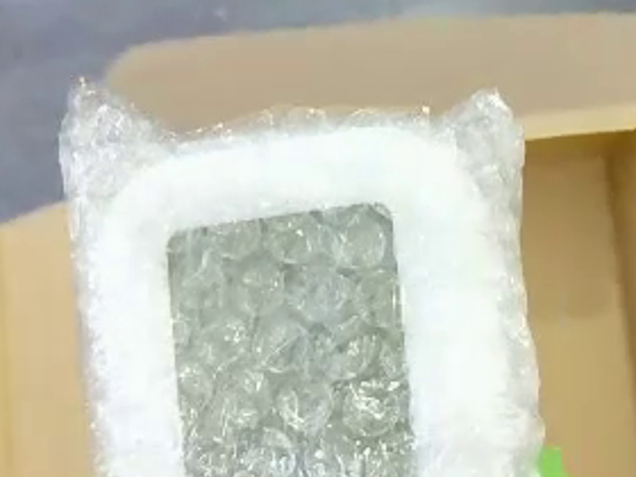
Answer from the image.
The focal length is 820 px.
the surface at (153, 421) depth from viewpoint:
13 cm
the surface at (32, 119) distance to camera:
148 cm
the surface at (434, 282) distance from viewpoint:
13 cm
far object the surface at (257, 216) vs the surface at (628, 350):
The surface at (628, 350)
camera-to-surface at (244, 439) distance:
13 cm
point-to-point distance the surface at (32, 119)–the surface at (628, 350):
131 cm
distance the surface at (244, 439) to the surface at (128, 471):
2 cm
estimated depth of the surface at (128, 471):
13 cm
